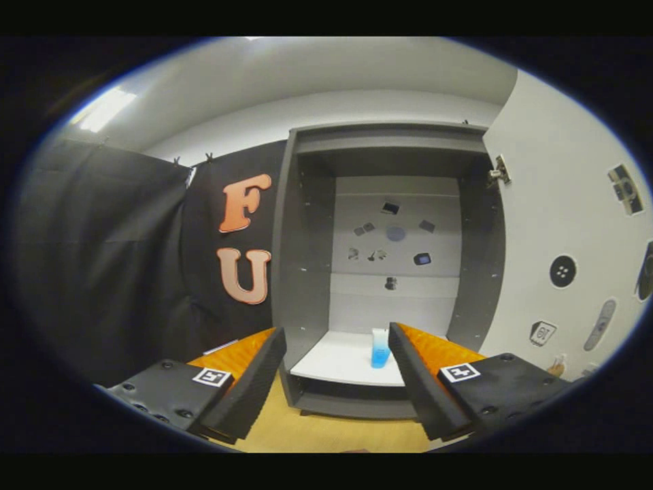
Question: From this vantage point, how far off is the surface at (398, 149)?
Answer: The range from the camera to the surface at (398, 149) is 36.7 centimetres.

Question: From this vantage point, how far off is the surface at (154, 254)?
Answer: The range from the camera to the surface at (154, 254) is 87.8 centimetres.

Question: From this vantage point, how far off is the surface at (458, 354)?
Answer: The range from the camera to the surface at (458, 354) is 8.9 centimetres.

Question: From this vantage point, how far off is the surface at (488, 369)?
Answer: The range from the camera to the surface at (488, 369) is 6.2 centimetres.

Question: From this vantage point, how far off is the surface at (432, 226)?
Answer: The range from the camera to the surface at (432, 226) is 60.0 centimetres.

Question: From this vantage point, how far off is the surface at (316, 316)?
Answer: The range from the camera to the surface at (316, 316) is 57.4 centimetres.

